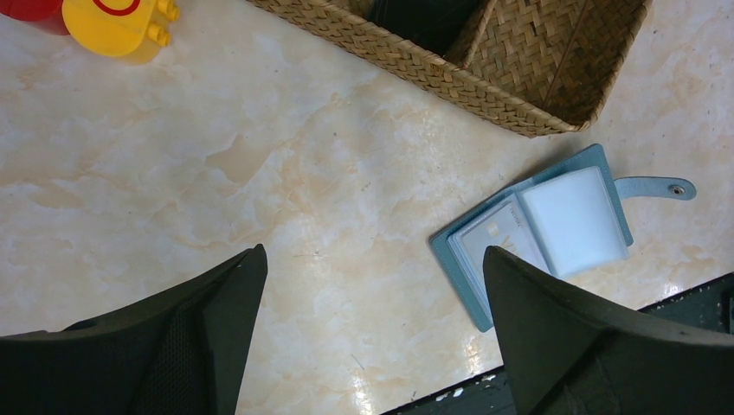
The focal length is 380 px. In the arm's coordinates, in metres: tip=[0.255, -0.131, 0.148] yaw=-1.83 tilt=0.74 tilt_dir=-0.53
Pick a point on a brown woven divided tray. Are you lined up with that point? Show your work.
Brown woven divided tray: pixel (526, 71)
Going straight down, the gripper lands at: (329, 205)
Gap right in the picture ≈ 0.155 m
Gap up in the picture ≈ 0.102 m
Picture right, in the arm's axes = (cos(yaw), sin(yaw)) = (cos(-1.83), sin(-1.83)) = (-0.256, -0.967)
Picture up, in the arm's axes = (-sin(yaw), cos(yaw)) = (0.967, -0.256)
Move = gap right × picture right + gap up × picture up = 0.155 × (-0.256, -0.967) + 0.102 × (0.967, -0.256) = (0.059, -0.176) m
Target = tip + move = (0.255, -0.131) + (0.059, -0.176) = (0.314, -0.307) m
Distance to move = √(0.059² + (-0.176)²) = 0.186 m
Lined up (within 0.02 m)? 0.186 ≥ 0.02, so no
